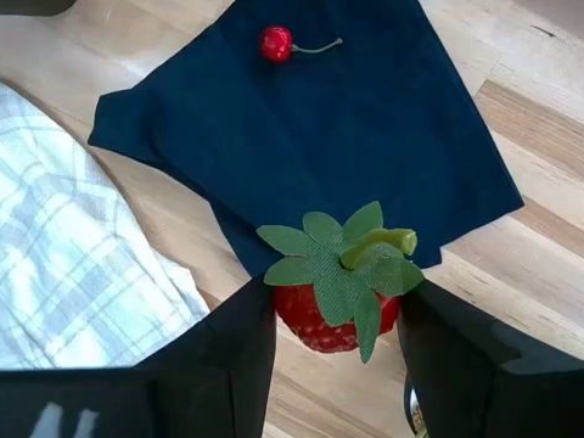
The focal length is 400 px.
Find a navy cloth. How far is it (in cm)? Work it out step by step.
Location: (337, 129)
Opposite edges: (216, 213), (447, 57)
Apparent span = sqrt((447 - 216)^2 + (213 - 57)^2) = 279 px
True span ≈ 19.4 cm
Depth = focal length * true span / apparent span = 400 * 19.4 / 279 = 27.8 cm
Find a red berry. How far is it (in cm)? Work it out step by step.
Location: (278, 38)
Opposite edges: (260, 44), (292, 44)
Apparent span = 292 - 260 = 32 px
True span ≈ 2.1 cm
Depth = focal length * true span / apparent span = 400 * 2.1 / 32 = 26.2 cm
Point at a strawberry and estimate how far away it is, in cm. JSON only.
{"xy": [342, 275], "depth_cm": 9.3}
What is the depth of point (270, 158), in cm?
27.4
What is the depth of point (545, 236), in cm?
28.0
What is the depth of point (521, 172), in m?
0.27
